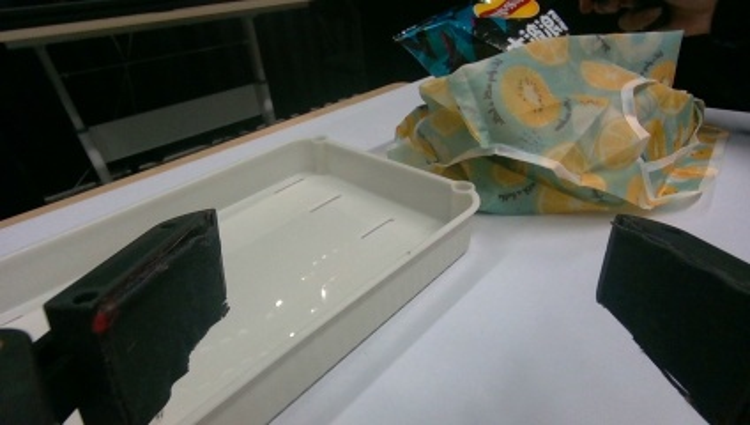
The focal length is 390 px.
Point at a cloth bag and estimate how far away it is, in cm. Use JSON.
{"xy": [565, 133], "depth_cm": 26.0}
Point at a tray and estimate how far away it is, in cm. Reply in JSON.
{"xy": [336, 231], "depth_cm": 30.9}
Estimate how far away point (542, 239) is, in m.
0.279
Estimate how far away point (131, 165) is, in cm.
170.9
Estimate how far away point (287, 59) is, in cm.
209.3
